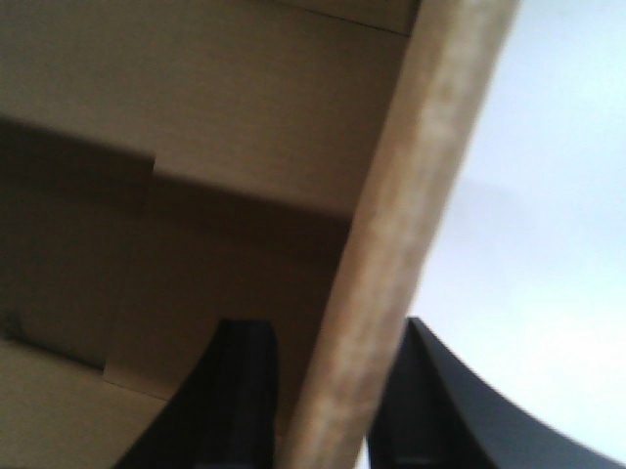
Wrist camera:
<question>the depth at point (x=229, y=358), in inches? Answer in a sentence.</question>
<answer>Point (x=229, y=358) appears at a camera distance of 3.6 in.</answer>
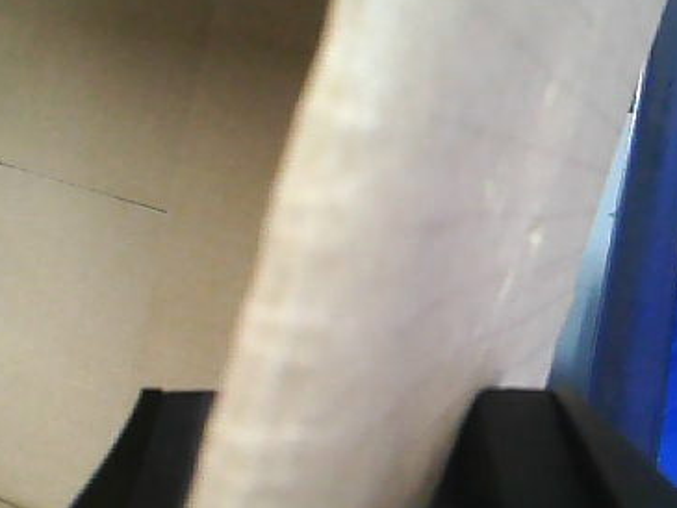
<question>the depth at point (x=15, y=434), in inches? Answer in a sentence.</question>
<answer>Point (x=15, y=434) appears at a camera distance of 14.0 in.</answer>
